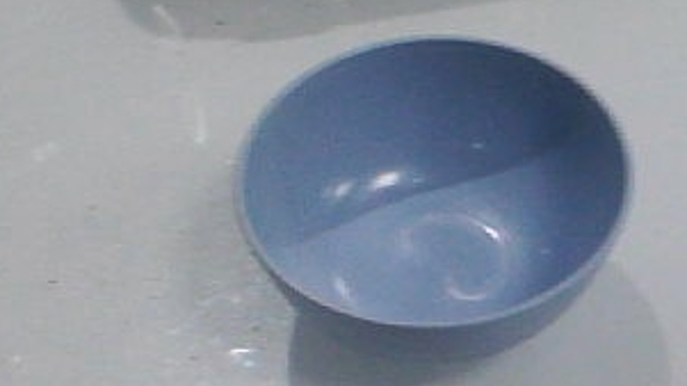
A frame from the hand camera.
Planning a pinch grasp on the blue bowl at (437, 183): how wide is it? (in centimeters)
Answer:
13.0 centimeters.
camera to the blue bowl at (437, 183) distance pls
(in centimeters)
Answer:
43.8 centimeters.
